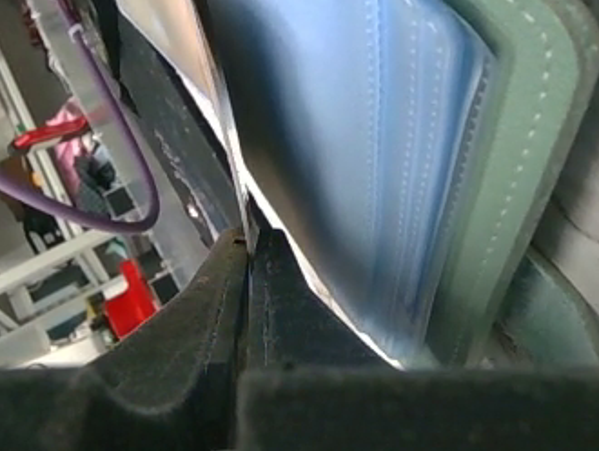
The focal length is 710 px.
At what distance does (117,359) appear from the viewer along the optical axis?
0.083m

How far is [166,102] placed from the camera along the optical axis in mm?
309

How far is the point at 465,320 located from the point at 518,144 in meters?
0.039

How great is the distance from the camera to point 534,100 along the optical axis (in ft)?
0.221

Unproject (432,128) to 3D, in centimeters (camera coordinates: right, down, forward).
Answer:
(1.5, -1.1, 8.2)

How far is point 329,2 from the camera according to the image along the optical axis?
87mm

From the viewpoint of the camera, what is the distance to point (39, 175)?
222.0cm

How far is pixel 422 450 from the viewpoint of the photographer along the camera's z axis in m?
0.033

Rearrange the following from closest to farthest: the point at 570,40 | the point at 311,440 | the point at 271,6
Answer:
the point at 311,440
the point at 570,40
the point at 271,6

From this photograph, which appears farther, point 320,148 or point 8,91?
point 8,91

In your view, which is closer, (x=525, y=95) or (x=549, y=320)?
(x=525, y=95)

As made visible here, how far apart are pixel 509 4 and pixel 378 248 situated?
0.057m

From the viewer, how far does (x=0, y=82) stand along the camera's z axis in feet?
7.345

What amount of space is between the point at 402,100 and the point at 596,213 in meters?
0.025

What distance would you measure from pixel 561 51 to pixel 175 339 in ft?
0.183

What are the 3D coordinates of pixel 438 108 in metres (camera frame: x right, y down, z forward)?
(0.015, -0.013, 0.078)

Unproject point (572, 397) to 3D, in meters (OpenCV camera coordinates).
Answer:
(0.013, 0.008, 0.034)

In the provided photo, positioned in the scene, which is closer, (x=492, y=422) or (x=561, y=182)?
(x=492, y=422)

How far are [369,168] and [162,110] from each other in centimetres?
23.7

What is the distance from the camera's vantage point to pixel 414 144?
0.087 metres

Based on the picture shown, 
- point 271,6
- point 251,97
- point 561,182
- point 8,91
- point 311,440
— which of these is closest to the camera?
point 311,440

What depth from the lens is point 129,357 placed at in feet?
0.272

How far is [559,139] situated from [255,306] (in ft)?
0.163
